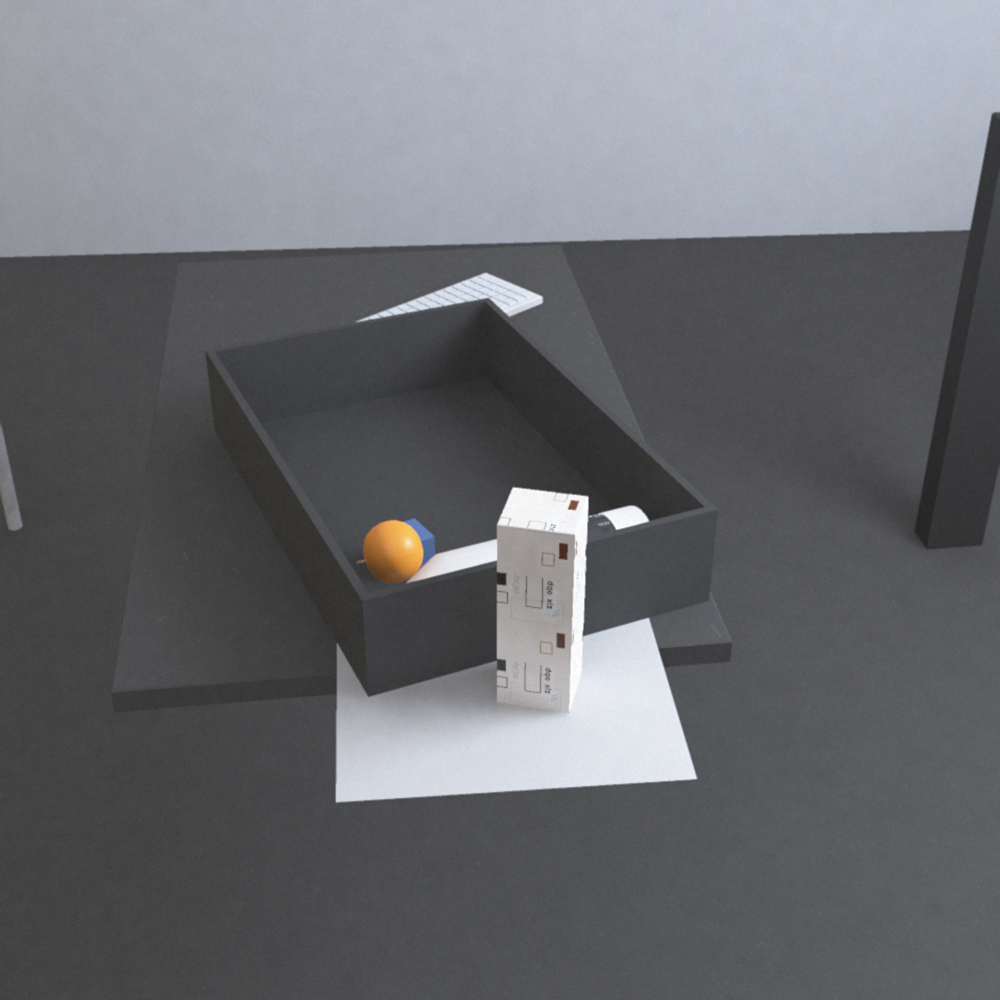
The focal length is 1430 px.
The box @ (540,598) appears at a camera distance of 1.36 metres.
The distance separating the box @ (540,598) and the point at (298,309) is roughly 1.03 metres.
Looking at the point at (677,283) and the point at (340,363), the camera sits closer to the point at (340,363).
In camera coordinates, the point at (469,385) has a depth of 2.01 metres.
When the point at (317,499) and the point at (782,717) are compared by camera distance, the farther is the point at (782,717).
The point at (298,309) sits 2.24 metres from the camera.
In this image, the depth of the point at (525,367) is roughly 1.89 metres.
